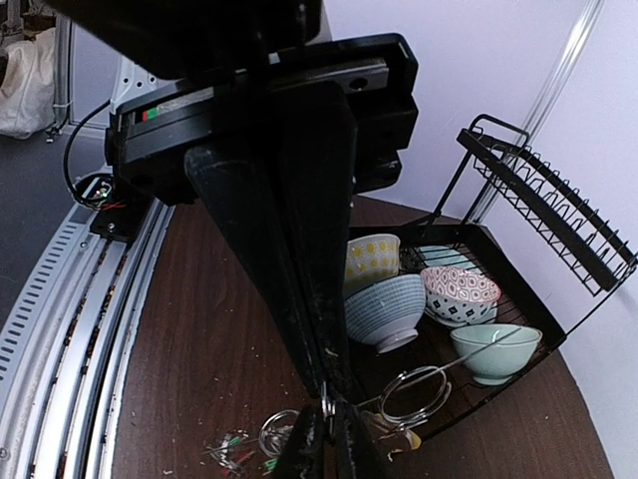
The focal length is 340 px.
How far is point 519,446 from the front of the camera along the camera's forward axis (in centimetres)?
34.4

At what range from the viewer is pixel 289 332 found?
0.089m

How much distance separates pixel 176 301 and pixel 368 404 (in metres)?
0.246

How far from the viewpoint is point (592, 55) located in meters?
0.507

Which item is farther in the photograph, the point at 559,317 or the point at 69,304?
the point at 559,317

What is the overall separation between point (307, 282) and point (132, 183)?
2.54 inches

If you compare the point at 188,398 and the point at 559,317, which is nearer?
the point at 188,398

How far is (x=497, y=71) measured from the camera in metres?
0.598

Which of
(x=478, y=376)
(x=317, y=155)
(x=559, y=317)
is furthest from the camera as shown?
(x=559, y=317)

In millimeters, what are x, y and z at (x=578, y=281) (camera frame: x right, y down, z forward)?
(493, 87, 521)

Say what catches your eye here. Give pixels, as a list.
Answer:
- keyring (417, 392)

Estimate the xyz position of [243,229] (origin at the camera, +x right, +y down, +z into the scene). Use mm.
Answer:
(-21, -2, 86)

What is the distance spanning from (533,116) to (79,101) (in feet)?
3.292

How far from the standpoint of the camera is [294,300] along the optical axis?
8.9cm

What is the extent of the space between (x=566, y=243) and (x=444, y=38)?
0.474 m

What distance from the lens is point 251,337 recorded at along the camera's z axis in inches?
14.47

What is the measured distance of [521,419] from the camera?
0.378m

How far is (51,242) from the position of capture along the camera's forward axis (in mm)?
347
